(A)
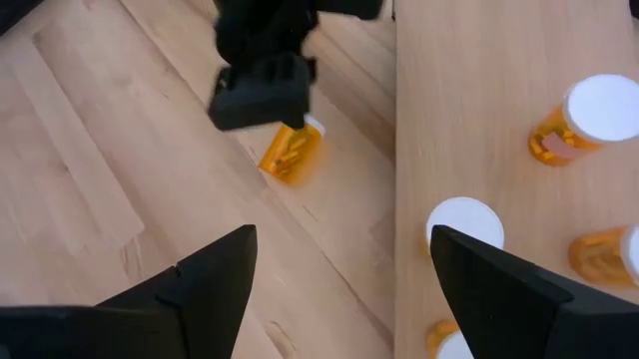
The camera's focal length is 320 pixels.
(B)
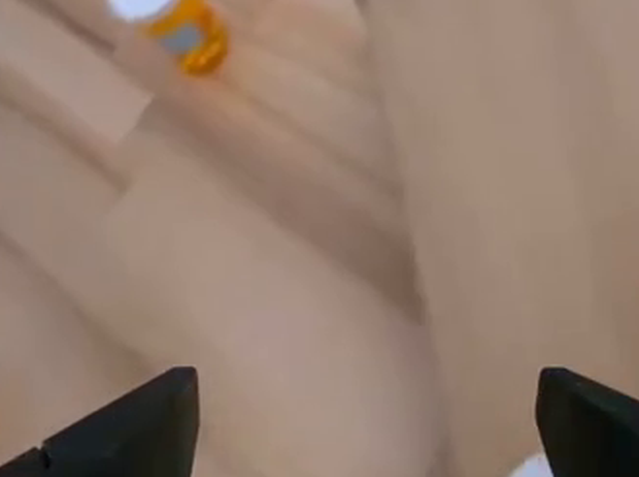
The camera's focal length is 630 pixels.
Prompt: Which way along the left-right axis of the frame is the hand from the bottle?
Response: right

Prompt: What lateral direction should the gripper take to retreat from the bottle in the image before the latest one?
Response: left

